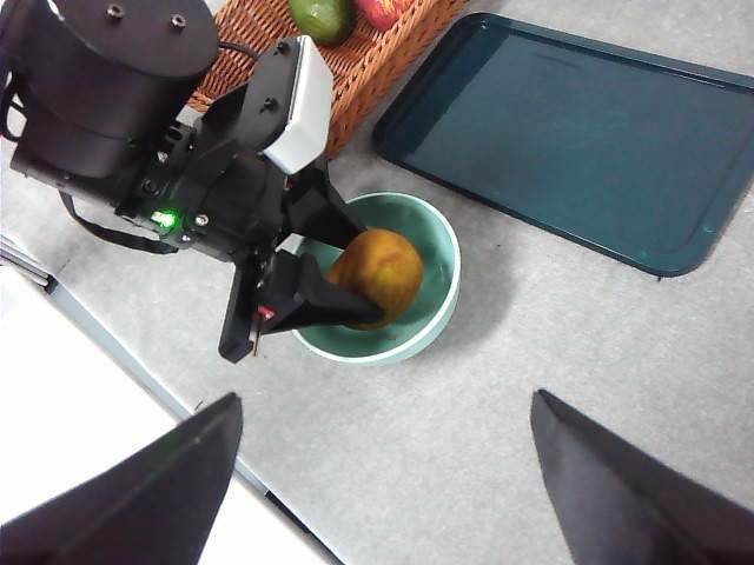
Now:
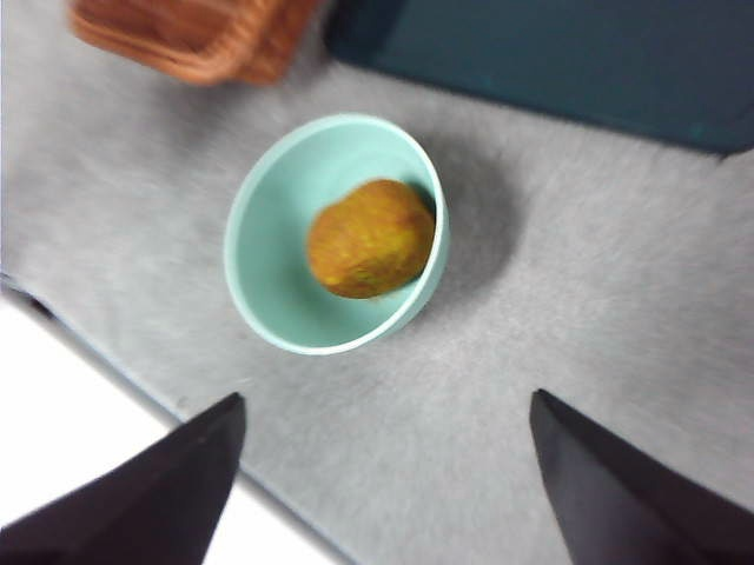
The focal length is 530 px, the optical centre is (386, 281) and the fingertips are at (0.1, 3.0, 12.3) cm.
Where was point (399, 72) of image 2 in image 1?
[426, 173]
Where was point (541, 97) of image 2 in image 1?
[534, 211]
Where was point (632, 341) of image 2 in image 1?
[580, 401]
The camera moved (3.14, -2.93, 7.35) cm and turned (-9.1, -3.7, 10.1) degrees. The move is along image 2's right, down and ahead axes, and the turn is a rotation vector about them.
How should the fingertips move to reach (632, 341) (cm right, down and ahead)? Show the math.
Match in image 1: (580, 401)
Lens distortion: small
With the camera's turn undone = (580, 401) rotated by (9.1, 3.7, -10.1) degrees = (627, 278)
Disparity in y = 278 - 341 = -63 px
Pixels from centre = 278 - 281 = -3 px
Depth = (focal length × move down - pixels from centre × move ahead) / disparity = (530 × (-2.93) - (-3) × 7.35) / (-63) = (-1552.9 - (-22.05)) / (-63) = -1530.85 / (-63) = 24.3 cm
Right of the camera = (x - centre x) × depth / focal length = (632 - 386) × 24.3 / 530 = 11.3 cm
Down from the camera = (y - centre y) × depth / focal length = (341 - 281) × 24.3 / 530 = 2.8 cm
Offset = (right, down, depth) - fingertips = (11.3, 2.8, 24.3) - (0.1, 3.0, 12.3) = (11.2, -0.2, 12.0) cm
Between the fingers? no
